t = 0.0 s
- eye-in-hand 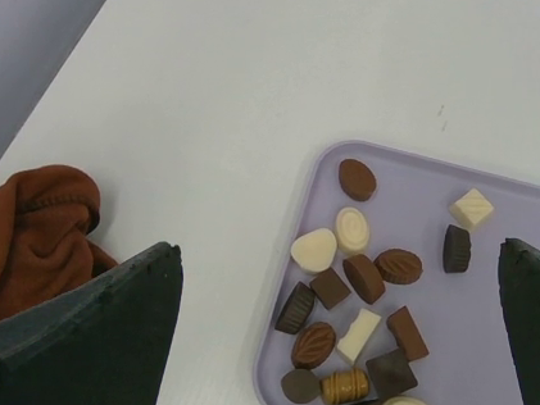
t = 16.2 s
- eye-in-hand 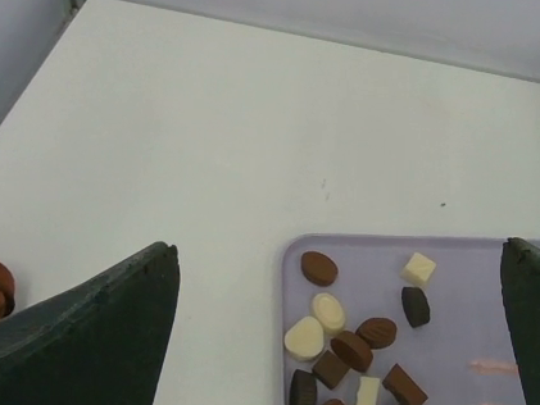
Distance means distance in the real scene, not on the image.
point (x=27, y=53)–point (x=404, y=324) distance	0.53 meters.
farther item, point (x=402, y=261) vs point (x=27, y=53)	Point (x=27, y=53).
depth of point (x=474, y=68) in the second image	0.73 meters.
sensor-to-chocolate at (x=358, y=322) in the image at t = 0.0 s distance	0.38 meters.
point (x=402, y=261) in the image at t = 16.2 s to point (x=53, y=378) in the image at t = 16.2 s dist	0.45 meters.
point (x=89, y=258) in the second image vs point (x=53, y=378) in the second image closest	Point (x=53, y=378) in the second image.
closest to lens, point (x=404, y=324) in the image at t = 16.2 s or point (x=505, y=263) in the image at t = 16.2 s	Point (x=505, y=263) in the image at t = 16.2 s.
